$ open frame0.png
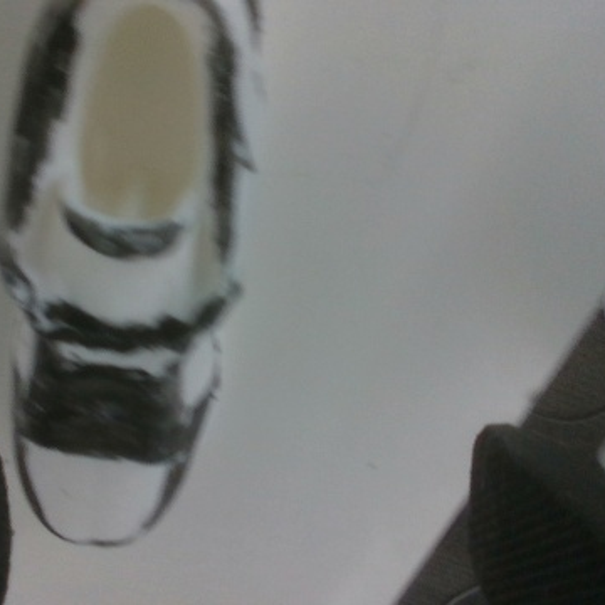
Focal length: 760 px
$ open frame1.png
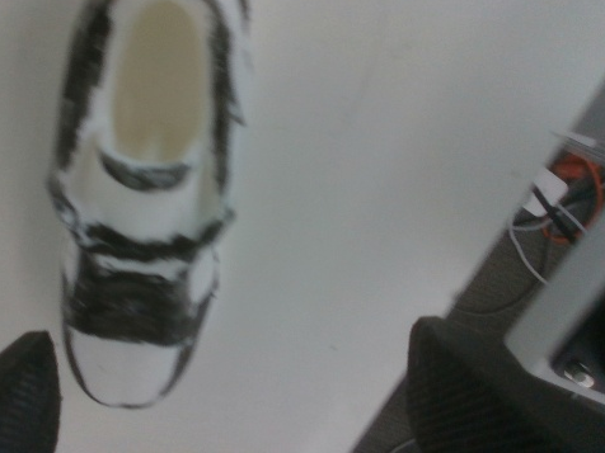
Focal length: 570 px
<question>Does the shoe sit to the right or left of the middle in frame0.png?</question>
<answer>left</answer>
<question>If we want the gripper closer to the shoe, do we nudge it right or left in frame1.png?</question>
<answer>left</answer>
